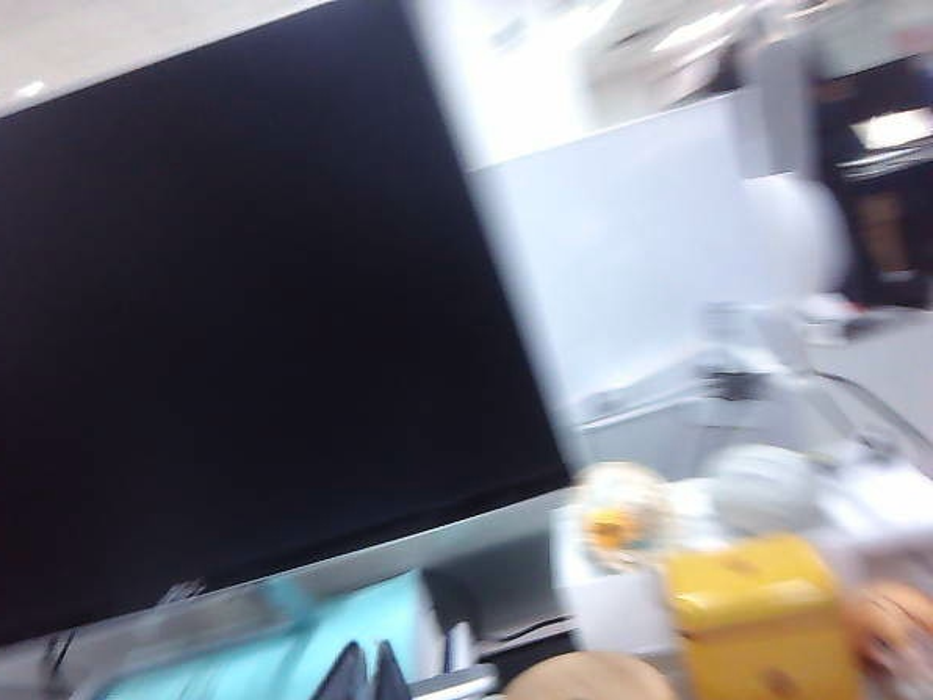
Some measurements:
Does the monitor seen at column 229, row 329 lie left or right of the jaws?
left

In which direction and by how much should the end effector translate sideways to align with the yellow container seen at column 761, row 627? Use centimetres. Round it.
right by 17 cm

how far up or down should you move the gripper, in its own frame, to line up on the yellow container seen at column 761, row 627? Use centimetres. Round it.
down by 22 cm

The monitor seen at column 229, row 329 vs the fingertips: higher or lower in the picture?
higher

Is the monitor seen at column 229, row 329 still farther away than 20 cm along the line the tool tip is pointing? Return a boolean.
true

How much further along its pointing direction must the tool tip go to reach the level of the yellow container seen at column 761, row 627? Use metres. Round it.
around 0.19 m

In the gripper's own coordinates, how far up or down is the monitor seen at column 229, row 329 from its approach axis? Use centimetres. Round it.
down by 11 cm

